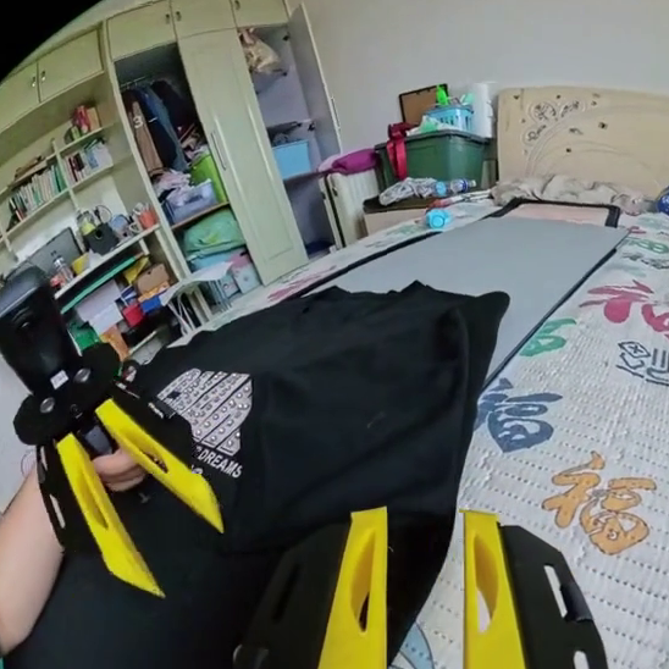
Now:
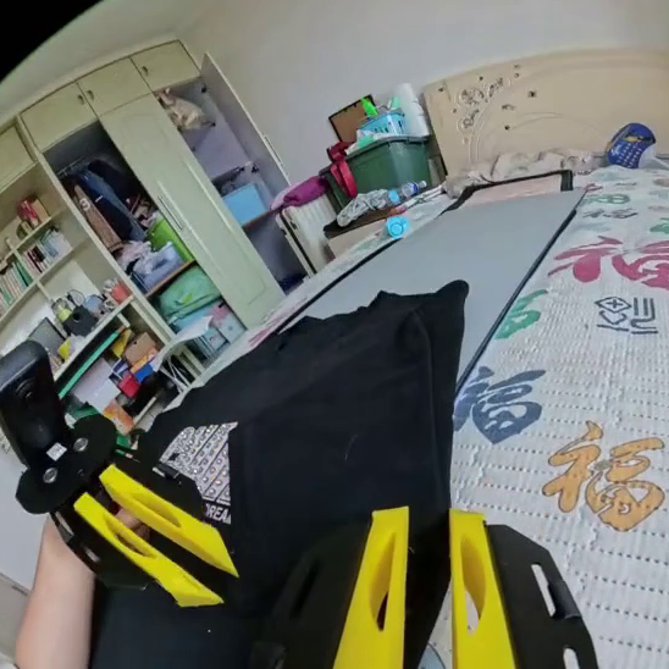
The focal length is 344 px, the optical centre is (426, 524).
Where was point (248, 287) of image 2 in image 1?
[273, 242]
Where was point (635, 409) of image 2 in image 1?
[637, 450]
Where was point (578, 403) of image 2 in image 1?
[587, 433]
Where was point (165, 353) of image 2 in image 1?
[176, 289]
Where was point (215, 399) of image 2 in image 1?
[227, 347]
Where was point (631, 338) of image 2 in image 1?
[644, 385]
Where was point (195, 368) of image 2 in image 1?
[203, 311]
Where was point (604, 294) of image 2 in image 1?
[628, 338]
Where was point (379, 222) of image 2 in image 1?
[420, 210]
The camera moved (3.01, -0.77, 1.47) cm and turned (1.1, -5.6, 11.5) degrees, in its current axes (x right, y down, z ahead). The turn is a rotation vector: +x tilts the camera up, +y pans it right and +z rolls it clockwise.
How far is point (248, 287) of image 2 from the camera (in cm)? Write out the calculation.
In image 1: (273, 242)
Lens distortion: too large to triangulate
Depth: about 262.3 cm
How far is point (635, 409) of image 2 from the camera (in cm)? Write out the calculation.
In image 1: (637, 450)
Lens distortion: too large to triangulate
Depth: about 25.5 cm
